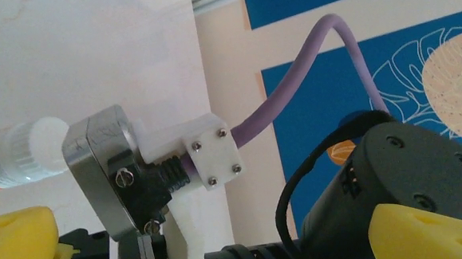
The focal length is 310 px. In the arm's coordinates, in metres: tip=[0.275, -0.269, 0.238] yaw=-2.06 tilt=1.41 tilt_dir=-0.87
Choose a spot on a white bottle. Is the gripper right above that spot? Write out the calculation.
White bottle: at (7, 157)
Going straight down, the gripper lands at: (150, 232)
Gap right in the image ~ 0.019 m (measured parallel to the ground, though from here the point appears left of the landing spot)
Gap up in the image ~ 0.073 m
Image right, in the arm's axes = (cos(yaw), sin(yaw)) = (cos(-2.06), sin(-2.06)) = (-0.470, -0.883)
Image up, in the arm's axes = (-sin(yaw), cos(yaw)) = (0.883, -0.470)
Move = gap right * image right + gap up * image up = 0.019 * (-0.470, -0.883) + 0.073 * (0.883, -0.470) = (0.056, -0.051) m
Goal = tip + move = (0.275, -0.269) + (0.056, -0.051) = (0.331, -0.320) m
Distance to move = sqrt(0.056**2 + (-0.051)**2) = 0.076 m
Lined up (within 0.02 m)? 0.076 >= 0.02, so no
